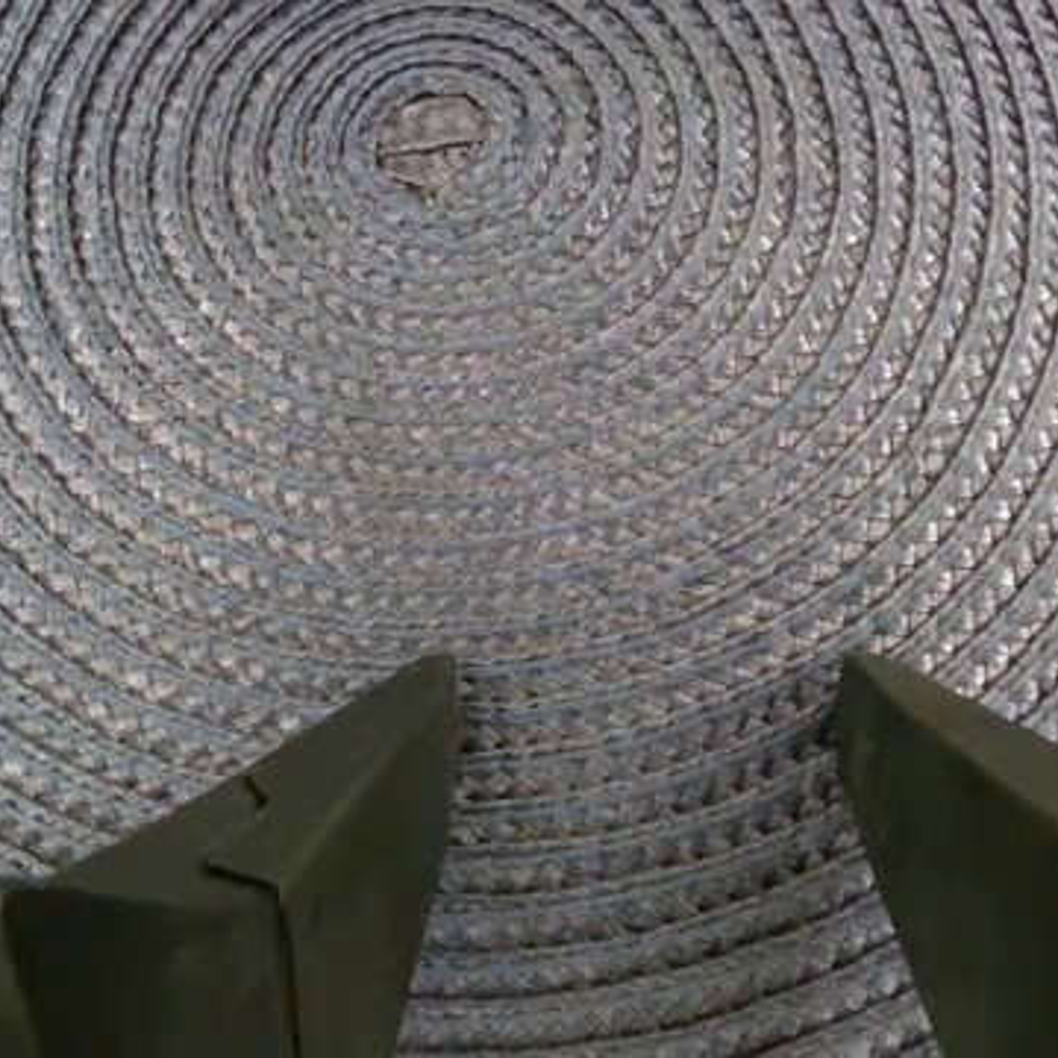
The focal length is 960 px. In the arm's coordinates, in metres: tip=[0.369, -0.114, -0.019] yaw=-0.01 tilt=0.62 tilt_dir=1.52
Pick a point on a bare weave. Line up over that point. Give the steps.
Bare weave: pixel (650, 442)
Going straight down, the gripper lands at: (651, 708)
Gap right in the picture: about 0.001 m
Gap up in the picture: about 0.032 m
Picture right, in the arm's axes = (cos(yaw), sin(yaw)) = (cos(-0.01), sin(-0.01)) = (1.000, -0.010)
Picture up, in the arm's axes = (-sin(yaw), cos(yaw)) = (0.010, 1.000)
Move = gap right * picture right + gap up * picture up = 0.001 * (1.000, -0.010) + 0.032 * (0.010, 1.000) = (0.001, 0.032) m
Goal = tip + move = (0.369, -0.114) + (0.001, 0.032) = (0.370, -0.082) m
Length of the move = sqrt(0.001^2 + 0.032^2) = 0.032 m
Lined up before the move (within 0.02 m)? 0.032 >= 0.02, so no
